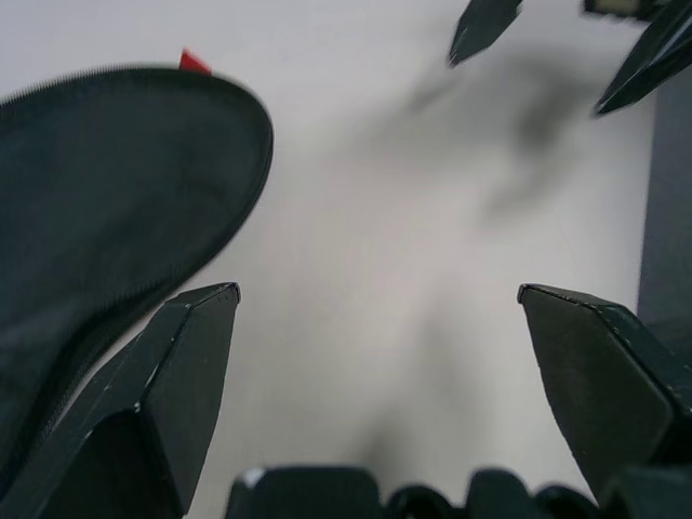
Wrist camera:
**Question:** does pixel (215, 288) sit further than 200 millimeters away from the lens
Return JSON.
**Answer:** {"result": false}

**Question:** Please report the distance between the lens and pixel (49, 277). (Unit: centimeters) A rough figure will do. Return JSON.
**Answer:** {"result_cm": 17}

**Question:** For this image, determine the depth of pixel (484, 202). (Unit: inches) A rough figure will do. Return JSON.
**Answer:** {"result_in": 8}

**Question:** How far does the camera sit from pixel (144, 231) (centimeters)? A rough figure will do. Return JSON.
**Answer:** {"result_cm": 19}

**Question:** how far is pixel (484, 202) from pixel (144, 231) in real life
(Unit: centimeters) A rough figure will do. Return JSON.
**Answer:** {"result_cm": 15}

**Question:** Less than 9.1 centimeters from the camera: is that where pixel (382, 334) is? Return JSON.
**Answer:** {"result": false}

